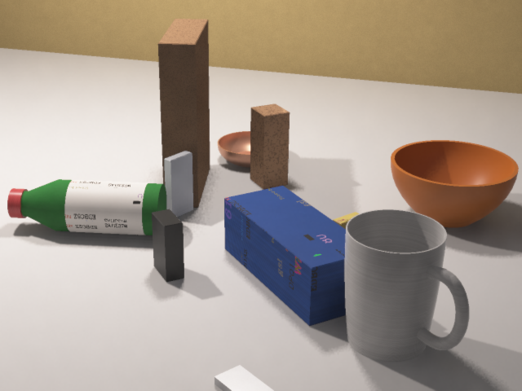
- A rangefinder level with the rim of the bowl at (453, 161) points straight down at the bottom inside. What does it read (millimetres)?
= 58
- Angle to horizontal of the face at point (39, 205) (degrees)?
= 70
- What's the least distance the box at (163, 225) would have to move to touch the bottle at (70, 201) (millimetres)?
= 40
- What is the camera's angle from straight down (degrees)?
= 66
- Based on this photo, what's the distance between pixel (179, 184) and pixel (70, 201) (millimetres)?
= 116
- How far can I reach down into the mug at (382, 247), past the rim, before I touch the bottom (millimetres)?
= 91
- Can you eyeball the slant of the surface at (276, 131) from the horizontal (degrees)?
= 90
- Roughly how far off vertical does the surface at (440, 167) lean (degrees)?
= 28
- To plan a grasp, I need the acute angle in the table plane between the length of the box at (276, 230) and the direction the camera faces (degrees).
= 29
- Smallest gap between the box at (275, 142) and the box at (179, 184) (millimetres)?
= 94
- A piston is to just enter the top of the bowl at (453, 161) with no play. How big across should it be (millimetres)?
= 122
